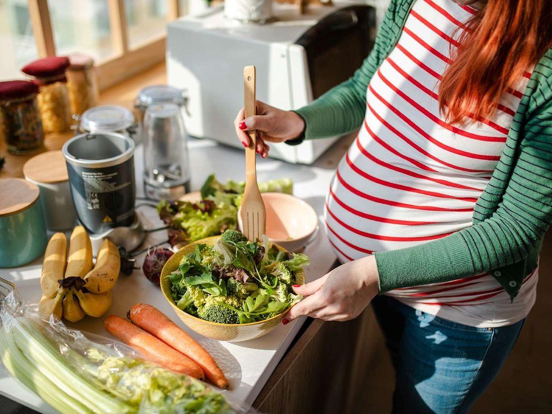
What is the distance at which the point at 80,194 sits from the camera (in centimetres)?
103

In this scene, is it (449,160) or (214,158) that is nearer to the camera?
(449,160)

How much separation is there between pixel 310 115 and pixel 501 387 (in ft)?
4.26

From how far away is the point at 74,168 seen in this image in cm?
99

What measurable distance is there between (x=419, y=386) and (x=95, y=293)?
2.12 ft

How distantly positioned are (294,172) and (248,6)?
1.52ft

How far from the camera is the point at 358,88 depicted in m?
1.09

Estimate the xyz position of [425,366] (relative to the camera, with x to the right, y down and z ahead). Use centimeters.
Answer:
(29, 31, 100)

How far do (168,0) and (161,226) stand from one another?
47.4 inches

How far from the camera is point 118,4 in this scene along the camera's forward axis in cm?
173

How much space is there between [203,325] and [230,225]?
333 mm

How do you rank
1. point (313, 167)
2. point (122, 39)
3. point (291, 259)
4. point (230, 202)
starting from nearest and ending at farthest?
1. point (291, 259)
2. point (230, 202)
3. point (313, 167)
4. point (122, 39)

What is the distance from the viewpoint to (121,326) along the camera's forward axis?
35.4 inches

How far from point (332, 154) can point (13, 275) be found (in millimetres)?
897

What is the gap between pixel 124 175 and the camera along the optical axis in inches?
40.8

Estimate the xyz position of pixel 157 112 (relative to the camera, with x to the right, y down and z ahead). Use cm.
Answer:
(-30, -24, 131)

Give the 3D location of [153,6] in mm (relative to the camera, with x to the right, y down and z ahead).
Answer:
(-922, -1509, 3898)

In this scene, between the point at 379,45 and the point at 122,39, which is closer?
the point at 379,45

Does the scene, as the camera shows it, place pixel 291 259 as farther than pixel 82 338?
Yes

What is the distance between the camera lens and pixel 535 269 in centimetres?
95

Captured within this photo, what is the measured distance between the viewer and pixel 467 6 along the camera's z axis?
32.0 inches

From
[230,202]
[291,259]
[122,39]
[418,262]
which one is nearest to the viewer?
[418,262]

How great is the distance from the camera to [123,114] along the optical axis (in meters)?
1.28
